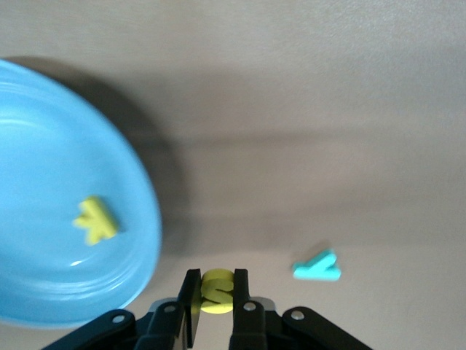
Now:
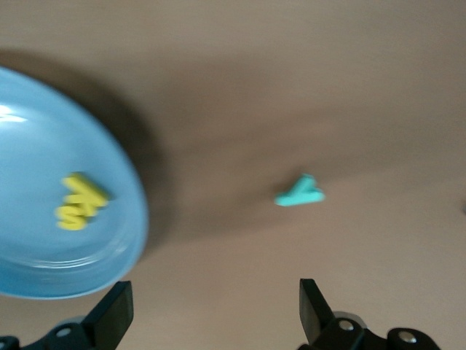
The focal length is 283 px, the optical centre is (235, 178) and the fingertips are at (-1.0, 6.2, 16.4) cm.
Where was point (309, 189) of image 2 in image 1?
[328, 266]
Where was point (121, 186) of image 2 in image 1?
[137, 221]
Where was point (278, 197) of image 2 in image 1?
[296, 267]
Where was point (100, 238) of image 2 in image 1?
[102, 267]
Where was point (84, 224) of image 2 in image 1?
[86, 251]
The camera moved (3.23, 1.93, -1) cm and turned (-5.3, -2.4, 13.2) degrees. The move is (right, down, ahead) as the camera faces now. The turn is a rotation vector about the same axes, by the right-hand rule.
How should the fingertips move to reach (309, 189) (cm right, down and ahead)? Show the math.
In image 1: (328, 266)
Lens distortion: small
Corrected for the turn = (328, 266) rotated by (5.3, 2.4, -13.2) degrees = (354, 215)
Parallax in x = 354 - 309 = 45 px
Pixels from centre = 354 - 235 = 119 px
Depth = (focal length · move right - pixels from centre · move ahead) / parallax = (283 · 3.23 - 119 · (-1)) / 45 = (914.09 - (-119)) / 45 = 1033.09 / 45 = 23.0 cm
Right of the camera = (x - centre x) · depth / focal length = (309 - 235) · 23.0 / 283 = 6.0 cm
Down from the camera = (y - centre y) · depth / focal length = (189 - 178) · 23.0 / 283 = 0.9 cm
From the fingertips = (right, down, depth) - fingertips = (6.0, 0.9, 23.0) - (-1.0, 6.2, 16.4) = (7.0, -5.3, 6.6) cm
Between the fingers? no
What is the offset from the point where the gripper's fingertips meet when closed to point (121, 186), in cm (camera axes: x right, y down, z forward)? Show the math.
In image 1: (137, 221)
Lens distortion: small
Corrected for the turn = (137, 221) rotated by (5.3, 2.4, -13.2) degrees = (160, 214)
Parallax in x = 160 - 121 = 39 px
Pixels from centre = 160 - 235 = -75 px
Depth = (focal length · move right - pixels from centre · move ahead) / parallax = (283 · 3.23 - (-75) · (-1)) / 39 = (914.09 - 75) / 39 = 839.09 / 39 = 21.5 cm
Right of the camera = (x - centre x) · depth / focal length = (121 - 235) · 21.5 / 283 = -8.7 cm
Down from the camera = (y - centre y) · depth / focal length = (186 - 178) · 21.5 / 283 = 0.6 cm
From the fingertips = (right, down, depth) - fingertips = (-8.7, 0.6, 21.5) - (-1.0, 6.2, 16.4) = (-7.7, -5.6, 5.1) cm
Between the fingers? no
